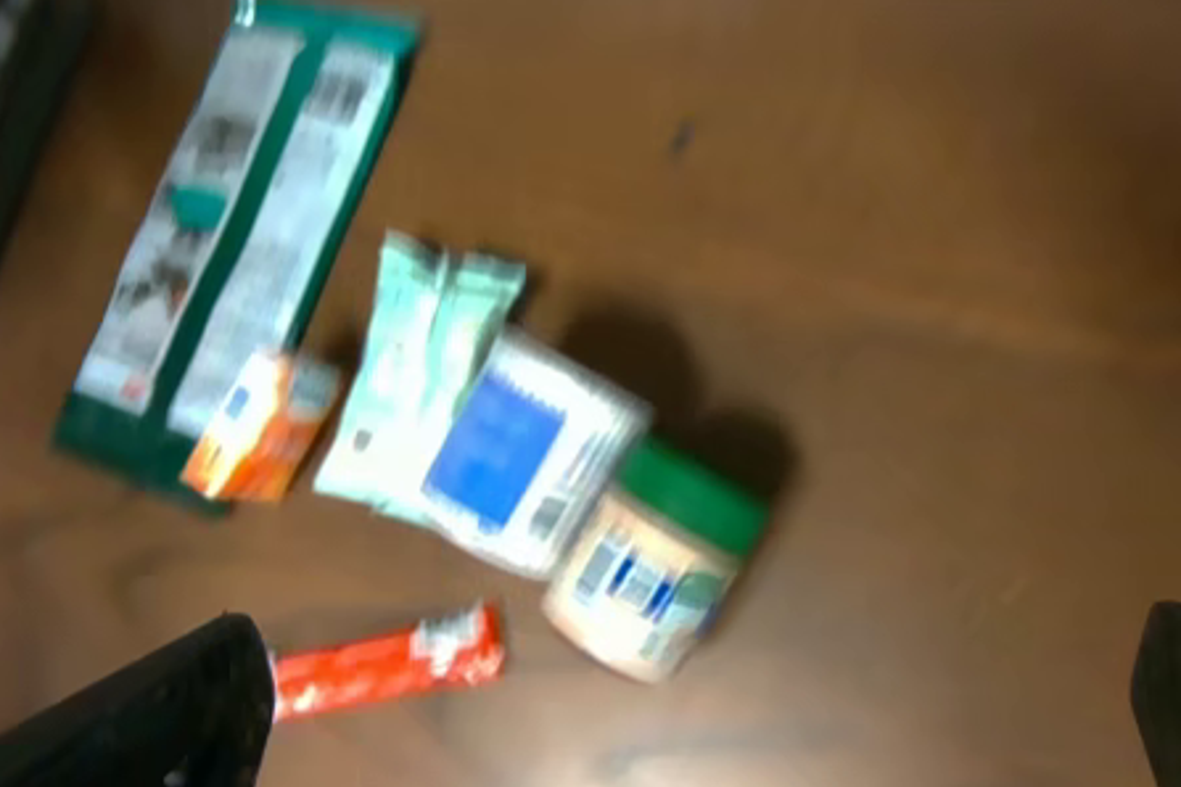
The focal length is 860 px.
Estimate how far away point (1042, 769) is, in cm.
34.7
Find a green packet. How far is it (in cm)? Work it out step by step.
Pixel: (247, 225)
Edge pixels: (134, 481), (337, 8)
Apparent size = sqrt((337 - 134)^2 + (481 - 8)^2) = 515 px
True size ≈ 30.2 cm
Distance = focal length * true size / apparent size = 860 * 30.2 / 515 = 50.4 cm
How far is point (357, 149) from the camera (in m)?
0.49
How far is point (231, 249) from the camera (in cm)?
49.4
